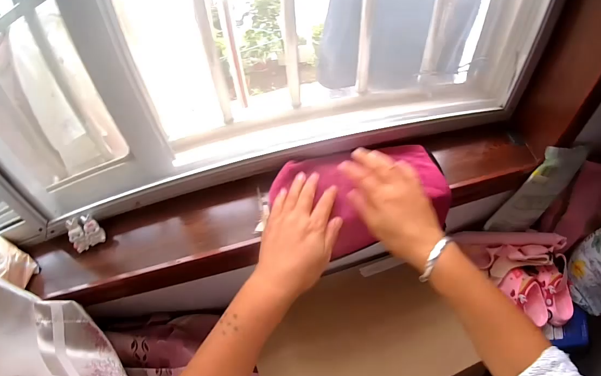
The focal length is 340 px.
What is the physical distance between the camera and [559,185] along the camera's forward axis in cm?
51.2

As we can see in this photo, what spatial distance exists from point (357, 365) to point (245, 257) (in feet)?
0.853

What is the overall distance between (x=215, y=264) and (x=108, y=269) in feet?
0.726

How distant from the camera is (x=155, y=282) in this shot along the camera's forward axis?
0.434m

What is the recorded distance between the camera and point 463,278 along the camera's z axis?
32.8 cm

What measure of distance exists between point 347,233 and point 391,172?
158mm

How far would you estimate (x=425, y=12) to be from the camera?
0.557m

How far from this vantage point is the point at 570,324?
0.522 m

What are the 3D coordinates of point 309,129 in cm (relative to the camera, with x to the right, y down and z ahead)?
(1.3, -9.3, 53.1)

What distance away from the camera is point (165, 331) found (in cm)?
55.6

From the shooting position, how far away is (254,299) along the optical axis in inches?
13.40

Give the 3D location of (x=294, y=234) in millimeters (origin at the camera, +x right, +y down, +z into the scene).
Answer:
(-7, 54, 390)

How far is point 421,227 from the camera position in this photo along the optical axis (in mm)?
370

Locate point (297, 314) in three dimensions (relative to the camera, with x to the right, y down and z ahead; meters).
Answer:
(-0.009, 0.223, 0.567)

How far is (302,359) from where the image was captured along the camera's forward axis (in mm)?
510
